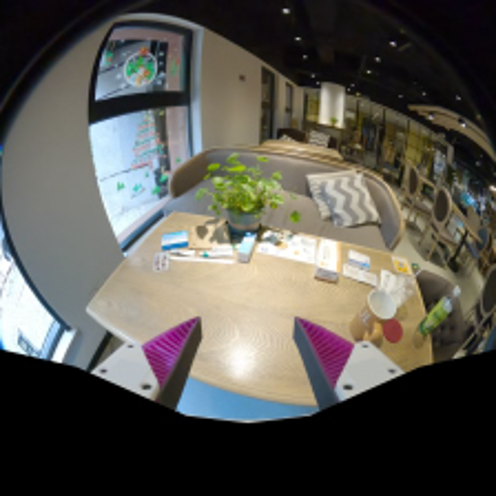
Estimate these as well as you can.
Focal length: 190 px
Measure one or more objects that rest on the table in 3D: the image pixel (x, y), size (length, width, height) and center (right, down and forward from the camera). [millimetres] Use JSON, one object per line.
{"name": "light blue box", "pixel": [244, 249], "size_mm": [118, 48, 43], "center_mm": [-4, -3, 678]}

